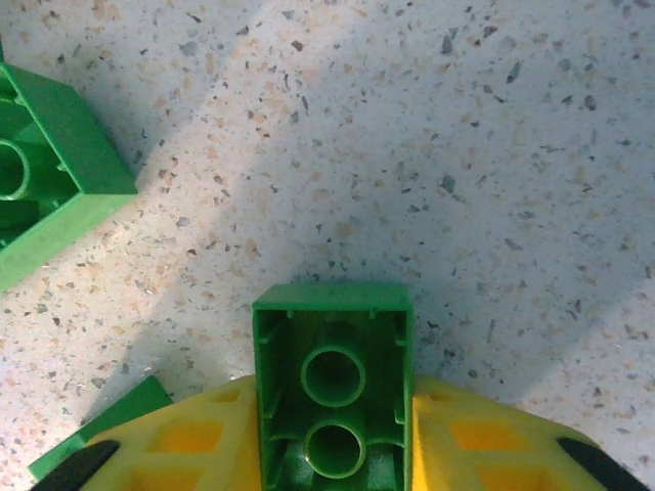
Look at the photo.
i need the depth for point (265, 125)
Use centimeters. Around 9.9 cm.
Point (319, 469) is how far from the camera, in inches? 3.3 in from the camera.
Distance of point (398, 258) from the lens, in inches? About 3.9 in from the camera.
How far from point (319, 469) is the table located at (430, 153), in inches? It comes to 2.9 in.
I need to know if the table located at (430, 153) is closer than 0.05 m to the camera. no
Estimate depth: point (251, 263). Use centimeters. Approximately 10.4 cm.
